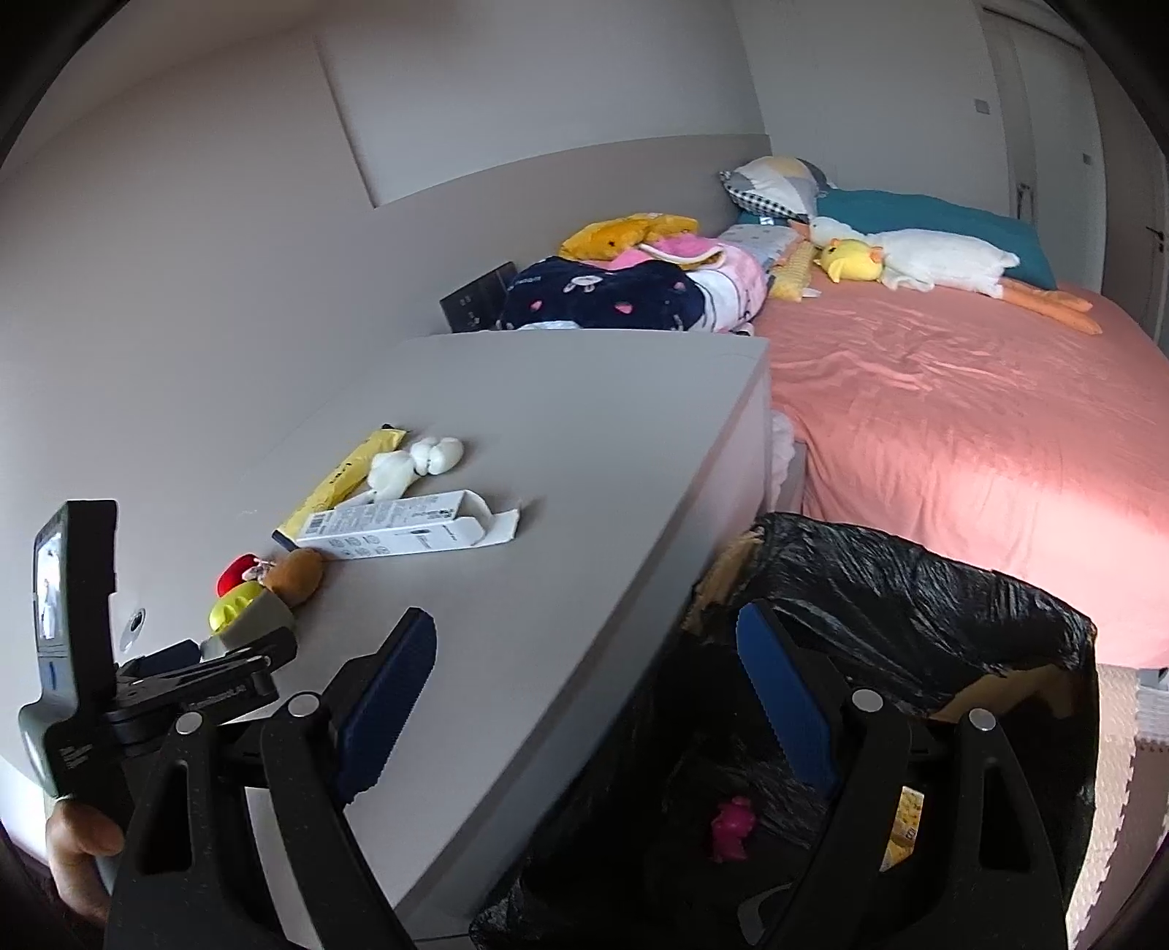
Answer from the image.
For the long white carton, the width is 34 mm.
Relative to the camera, the long white carton sits at a depth of 241 mm.
